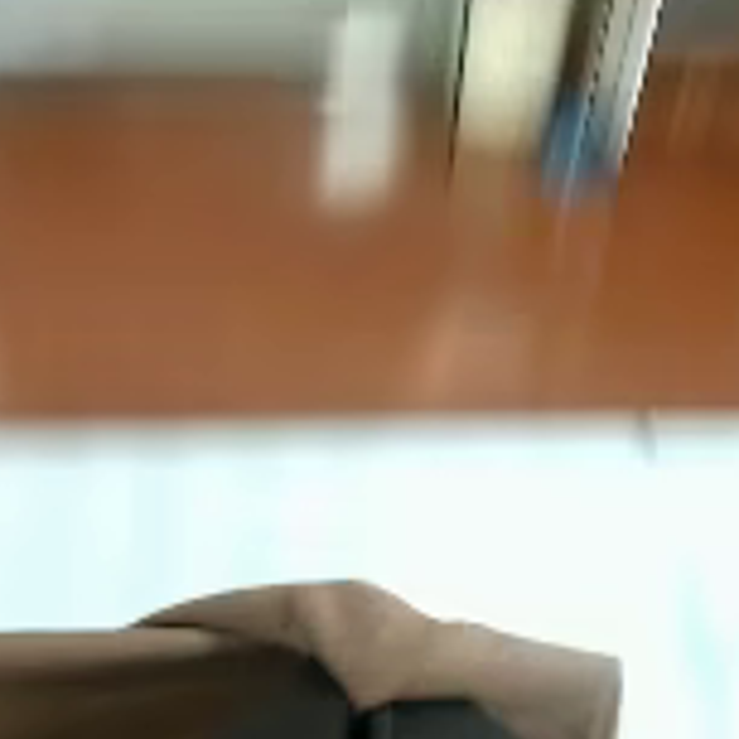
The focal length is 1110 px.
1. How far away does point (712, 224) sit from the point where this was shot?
Estimated at 123 cm.
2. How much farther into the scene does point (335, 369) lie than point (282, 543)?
by 16 cm
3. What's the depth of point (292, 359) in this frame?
Depth: 103 cm.
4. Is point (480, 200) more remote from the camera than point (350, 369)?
Yes.
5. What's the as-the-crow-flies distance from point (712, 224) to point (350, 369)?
Looks like 47 cm.
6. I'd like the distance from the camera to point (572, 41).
Looks like 135 cm.
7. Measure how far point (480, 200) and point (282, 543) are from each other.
roughly 53 cm
